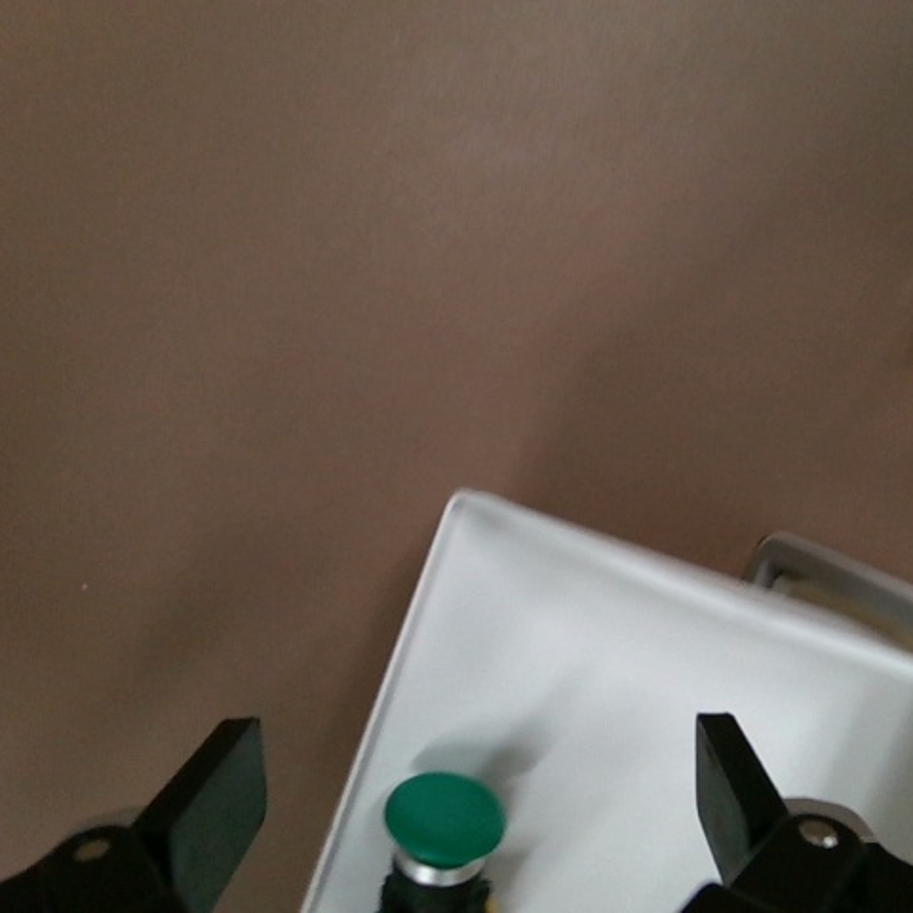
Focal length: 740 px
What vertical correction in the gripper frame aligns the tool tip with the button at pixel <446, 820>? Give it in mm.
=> It's 59 millimetres down.
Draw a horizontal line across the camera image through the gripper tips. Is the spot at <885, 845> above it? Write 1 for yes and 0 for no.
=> 0.
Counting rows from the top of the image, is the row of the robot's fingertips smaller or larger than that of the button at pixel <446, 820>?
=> The row number is smaller for the robot's fingertips.
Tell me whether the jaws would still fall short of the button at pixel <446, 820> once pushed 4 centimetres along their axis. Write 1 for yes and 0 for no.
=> 1
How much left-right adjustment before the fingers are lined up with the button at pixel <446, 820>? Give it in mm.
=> Estimate: 14 millimetres left.
